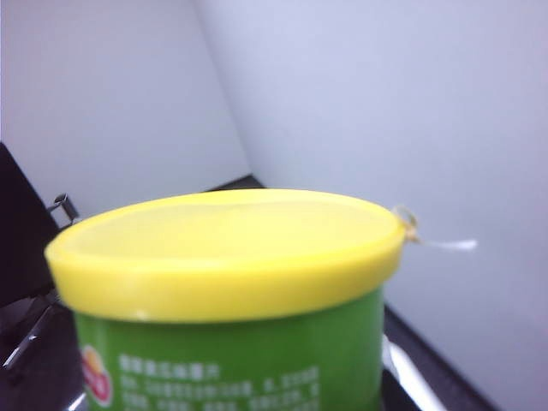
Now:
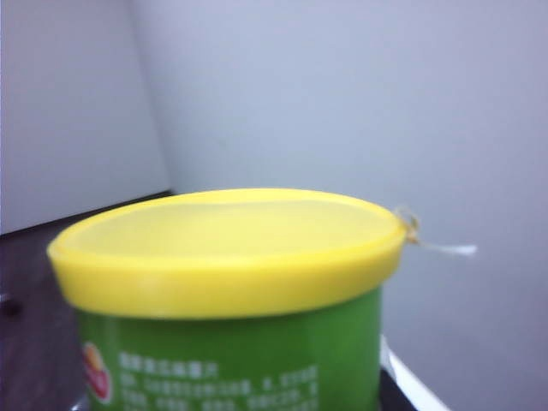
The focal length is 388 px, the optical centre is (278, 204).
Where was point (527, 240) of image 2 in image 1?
out of view
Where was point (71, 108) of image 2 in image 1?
[159, 109]
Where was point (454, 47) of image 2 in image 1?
[500, 41]
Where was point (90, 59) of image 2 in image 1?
[169, 62]
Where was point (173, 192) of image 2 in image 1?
[255, 177]
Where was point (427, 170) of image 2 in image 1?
[485, 169]
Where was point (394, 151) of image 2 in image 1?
[450, 147]
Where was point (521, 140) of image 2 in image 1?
out of view
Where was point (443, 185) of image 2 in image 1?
[502, 184]
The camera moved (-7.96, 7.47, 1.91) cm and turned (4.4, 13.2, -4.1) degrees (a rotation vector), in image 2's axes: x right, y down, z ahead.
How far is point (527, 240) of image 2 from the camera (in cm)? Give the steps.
Same point in image 1: out of view, so can't triangulate
Depth ~ 58.5 cm
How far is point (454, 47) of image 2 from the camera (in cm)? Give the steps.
Same point in image 1: (500, 41)
Lens distortion: small
With the camera's turn undone = (500, 41) rotated by (-4.4, -13.2, 4.1) degrees = (398, 100)
Disparity in x = 398 - 454 = -56 px
Pixels from centre = 398 - 278 = 120 px
Depth = (focal length * move right - pixels from centre * move ahead) / disparity = (388 * (-7.96) - 120 * 1.91) / (-56) = (-3088.48 - 229.2) / (-56) = -3317.68 / (-56) = 59.2 cm
